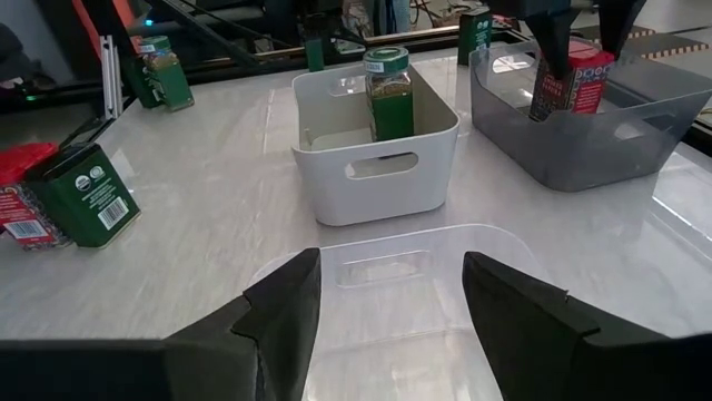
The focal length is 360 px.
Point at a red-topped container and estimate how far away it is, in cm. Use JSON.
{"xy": [26, 222], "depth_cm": 32.3}
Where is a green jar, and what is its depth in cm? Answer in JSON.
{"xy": [389, 85], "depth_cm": 35.4}
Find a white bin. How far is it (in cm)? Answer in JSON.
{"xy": [364, 185], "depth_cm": 29.9}
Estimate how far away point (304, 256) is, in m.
0.098
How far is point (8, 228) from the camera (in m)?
0.328
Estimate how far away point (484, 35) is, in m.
0.606
